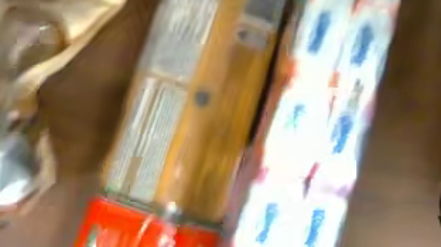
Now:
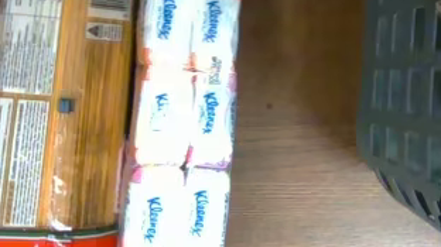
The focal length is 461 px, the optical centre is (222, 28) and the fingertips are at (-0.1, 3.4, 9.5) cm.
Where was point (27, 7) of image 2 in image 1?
[187, 1]
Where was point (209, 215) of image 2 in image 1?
[322, 237]
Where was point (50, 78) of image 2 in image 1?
[193, 70]
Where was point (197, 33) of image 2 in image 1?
[345, 54]
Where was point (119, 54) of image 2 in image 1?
[259, 62]
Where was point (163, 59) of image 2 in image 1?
[307, 73]
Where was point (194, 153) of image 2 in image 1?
[319, 170]
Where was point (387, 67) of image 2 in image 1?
out of view
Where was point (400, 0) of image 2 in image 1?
out of view
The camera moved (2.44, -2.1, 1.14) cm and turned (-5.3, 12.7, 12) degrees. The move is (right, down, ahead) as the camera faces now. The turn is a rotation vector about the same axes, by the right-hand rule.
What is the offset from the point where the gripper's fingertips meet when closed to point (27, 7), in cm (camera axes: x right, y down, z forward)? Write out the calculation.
Same point in image 1: (187, 1)
Lens distortion: small
Corrected for the turn = (187, 1) rotated by (5.3, -12.7, -12) degrees = (71, -25)
Parallax in x = 71 - 27 = 44 px
Pixels from centre = 71 - 222 = -151 px
Depth = (focal length * move right - pixels from centre * move ahead) / parallax = (461 * 2.44 - (-151) * 1.14) / 44 = (1124.84 - (-172.14)) / 44 = 1296.98 / 44 = 29.5 cm
Right of the camera = (x - centre x) * depth / focal length = (27 - 222) * 29.5 / 461 = -12.5 cm
Down from the camera = (y - centre y) * depth / focal length = (7 - 28) * 29.5 / 461 = -1.3 cm
Offset = (right, down, depth) - fingertips = (-12.5, -1.3, 29.5) - (-0.1, 3.4, 9.5) = (-12.4, -4.7, 20.0) cm
Between the fingers? no
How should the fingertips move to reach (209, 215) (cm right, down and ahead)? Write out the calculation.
Same point in image 1: (322, 237)
Lens distortion: small
Corrected for the turn = (322, 237) rotated by (5.3, -12.7, -12) degrees = (251, 169)
Parallax in y = 169 - 215 = -46 px
Pixels from centre = 169 - 28 = 141 px
Depth = (focal length * move down - pixels from centre * move ahead) / parallax = (461 * (-2.1) - 141 * 1.14) / (-46) = (-968.1 - 160.74) / (-46) = -1128.84 / (-46) = 24.5 cm
Right of the camera = (x - centre x) * depth / focal length = (209 - 222) * 24.5 / 461 = -0.7 cm
Down from the camera = (y - centre y) * depth / focal length = (215 - 28) * 24.5 / 461 = 9.9 cm
Offset = (right, down, depth) - fingertips = (-0.7, 9.9, 24.5) - (-0.1, 3.4, 9.5) = (-0.6, 6.5, 15.0) cm
Between the fingers? no
